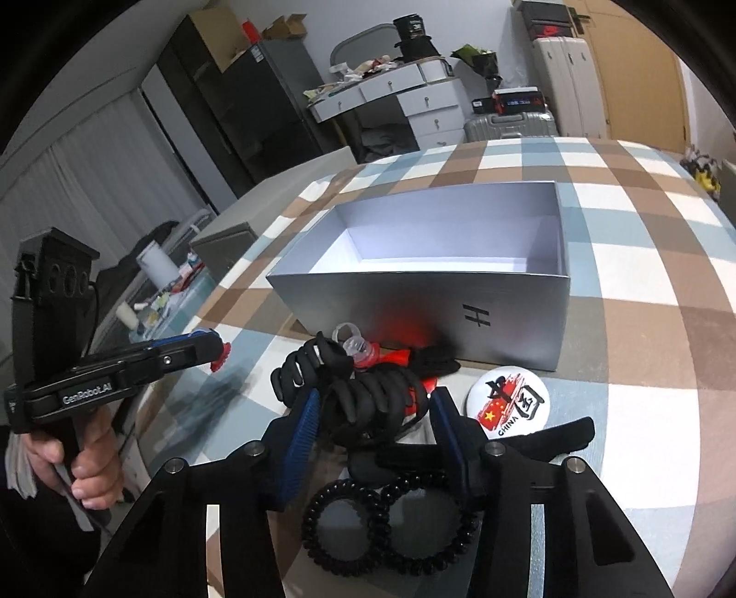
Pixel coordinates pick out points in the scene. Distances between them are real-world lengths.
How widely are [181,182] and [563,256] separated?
3.75 meters

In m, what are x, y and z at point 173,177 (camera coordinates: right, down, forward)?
(-2.399, -1.682, 2.397)

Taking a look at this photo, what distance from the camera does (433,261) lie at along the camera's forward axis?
0.23 meters

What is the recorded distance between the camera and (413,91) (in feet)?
3.98

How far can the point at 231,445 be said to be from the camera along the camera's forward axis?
17.7cm

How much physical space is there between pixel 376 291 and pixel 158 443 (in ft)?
0.91

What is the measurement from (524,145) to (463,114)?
4.123 ft

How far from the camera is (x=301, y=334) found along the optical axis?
0.767 feet

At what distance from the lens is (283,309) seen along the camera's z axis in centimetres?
27.3

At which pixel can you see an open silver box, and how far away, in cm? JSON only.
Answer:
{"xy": [428, 285], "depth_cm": 12.4}

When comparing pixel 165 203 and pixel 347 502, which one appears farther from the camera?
pixel 165 203

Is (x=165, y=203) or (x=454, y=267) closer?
(x=454, y=267)

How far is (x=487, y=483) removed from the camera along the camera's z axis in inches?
2.55

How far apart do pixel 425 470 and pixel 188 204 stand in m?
3.71

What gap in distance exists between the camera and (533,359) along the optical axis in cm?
12.7

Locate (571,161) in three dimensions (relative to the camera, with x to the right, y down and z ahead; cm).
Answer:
(26.5, -21.6, 27.3)

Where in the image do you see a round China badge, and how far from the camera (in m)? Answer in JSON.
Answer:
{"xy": [512, 404], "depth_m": 0.120}

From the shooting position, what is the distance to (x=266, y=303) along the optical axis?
0.30 m

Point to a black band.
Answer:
(552,434)

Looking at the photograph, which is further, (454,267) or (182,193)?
(182,193)
